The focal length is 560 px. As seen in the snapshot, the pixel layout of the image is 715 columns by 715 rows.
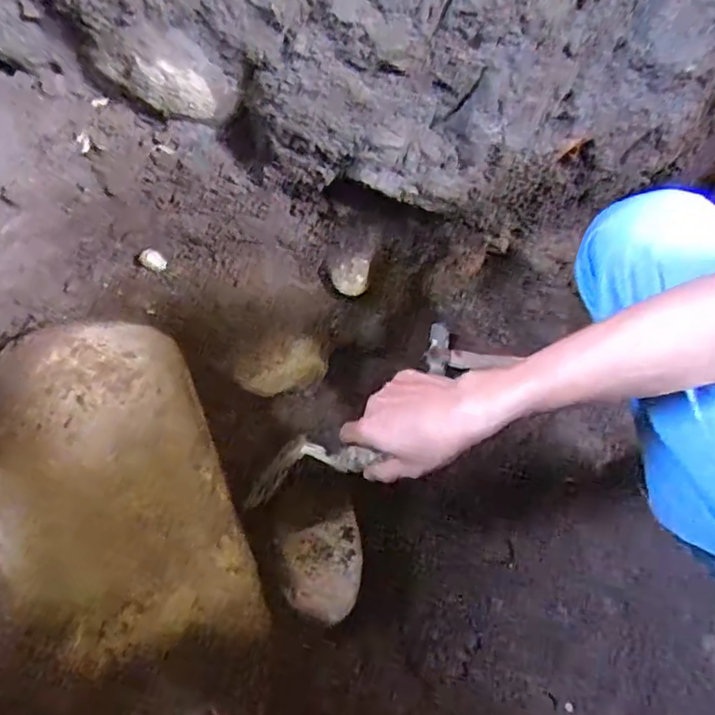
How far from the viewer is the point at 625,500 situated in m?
0.706

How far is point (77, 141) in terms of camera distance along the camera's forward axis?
21.88 inches

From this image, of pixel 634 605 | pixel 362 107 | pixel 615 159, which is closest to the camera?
pixel 362 107

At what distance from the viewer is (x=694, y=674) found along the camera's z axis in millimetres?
629

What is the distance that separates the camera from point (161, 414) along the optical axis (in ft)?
1.613

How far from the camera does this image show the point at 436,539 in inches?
27.81

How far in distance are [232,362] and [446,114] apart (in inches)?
14.37

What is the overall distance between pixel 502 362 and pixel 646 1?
402mm

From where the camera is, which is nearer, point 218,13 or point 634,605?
point 218,13

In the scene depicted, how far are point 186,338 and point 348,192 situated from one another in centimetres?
25.8

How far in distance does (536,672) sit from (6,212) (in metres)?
0.731

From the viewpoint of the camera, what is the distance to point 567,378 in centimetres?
42.0

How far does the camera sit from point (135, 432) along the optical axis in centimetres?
47.9

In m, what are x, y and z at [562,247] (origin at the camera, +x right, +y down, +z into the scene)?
(0.252, -0.137, 0.699)

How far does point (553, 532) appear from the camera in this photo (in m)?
0.708

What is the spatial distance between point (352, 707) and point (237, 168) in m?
0.587

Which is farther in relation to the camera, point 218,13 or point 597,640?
point 597,640

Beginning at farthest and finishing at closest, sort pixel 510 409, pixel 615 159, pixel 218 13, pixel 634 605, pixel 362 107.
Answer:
pixel 634 605, pixel 615 159, pixel 362 107, pixel 218 13, pixel 510 409

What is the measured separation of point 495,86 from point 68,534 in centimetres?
55.3

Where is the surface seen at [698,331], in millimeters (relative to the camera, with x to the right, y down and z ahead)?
(230, -19, 391)

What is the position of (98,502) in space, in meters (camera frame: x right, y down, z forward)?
(-0.221, 0.122, 0.477)

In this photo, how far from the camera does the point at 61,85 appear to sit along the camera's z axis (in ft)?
1.813

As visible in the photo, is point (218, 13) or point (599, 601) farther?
point (599, 601)
